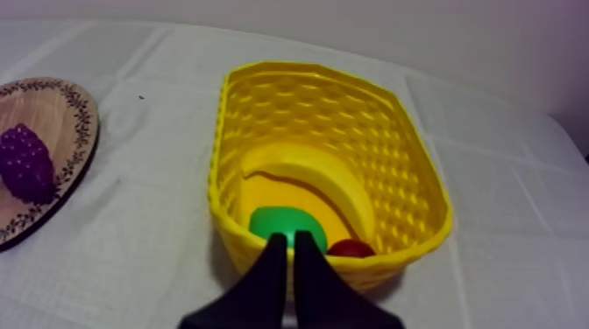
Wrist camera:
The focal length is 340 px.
How far does the small red fruit near (351,248) sit from the spot at (118,88)?
about 36.6 cm
Distance of the green pear near (282,222) from the lens?
about 26.5 cm
Guess how far the small red fruit near (351,248) is from the lens.
about 27.3 cm
If I'm looking through this camera, how far away is the yellow banana near (320,175)?
about 35.9 cm
Say which is nearer to the lens: the spot at (233,238) or the spot at (443,33).
the spot at (233,238)
Estimate depth: the spot at (358,170).
about 36.8 cm
depth check: the spot at (118,88) vs the spot at (537,263), which is farther
the spot at (118,88)
